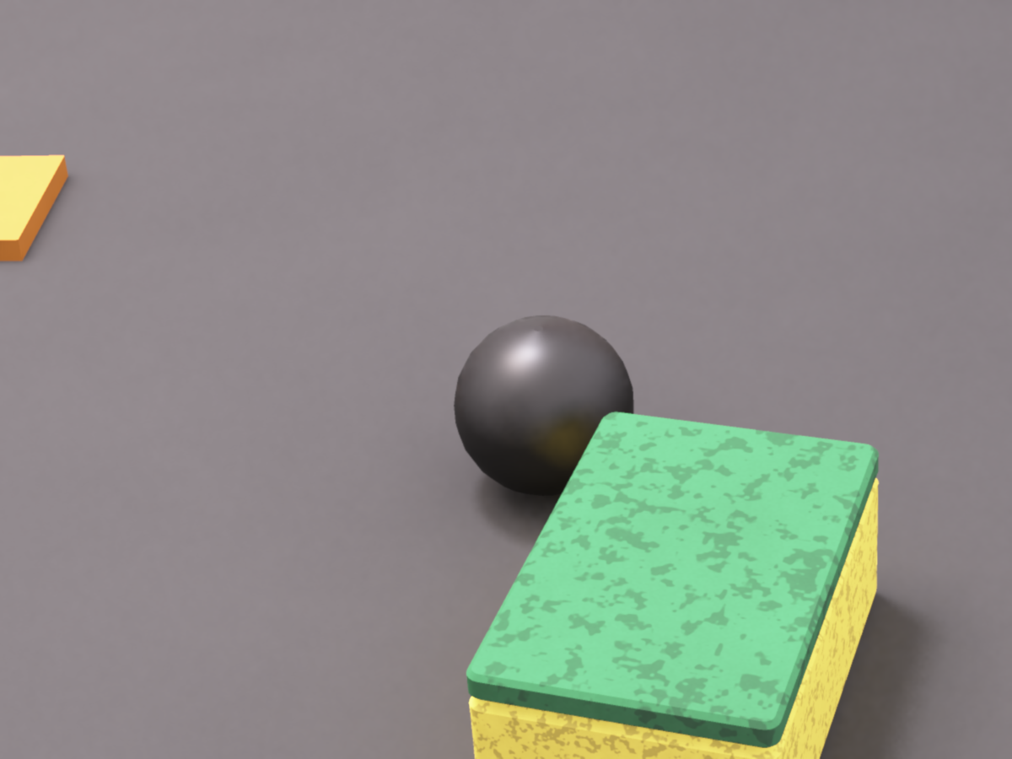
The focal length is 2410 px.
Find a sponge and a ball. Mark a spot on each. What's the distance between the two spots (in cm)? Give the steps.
Sponge: pixel (685, 600), depth ≈ 44.3 cm
Ball: pixel (537, 401), depth ≈ 51.3 cm
Difference across the image ≈ 4.5 cm
Depth difference = 51.3 − 44.3 = 7.0 cm
Total distance = √(difference across the image² + depth difference²) = √(4.5² + 7.0²) = 8.3 cm
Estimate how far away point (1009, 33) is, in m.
0.723
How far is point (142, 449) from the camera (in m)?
0.566
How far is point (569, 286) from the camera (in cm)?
61.5
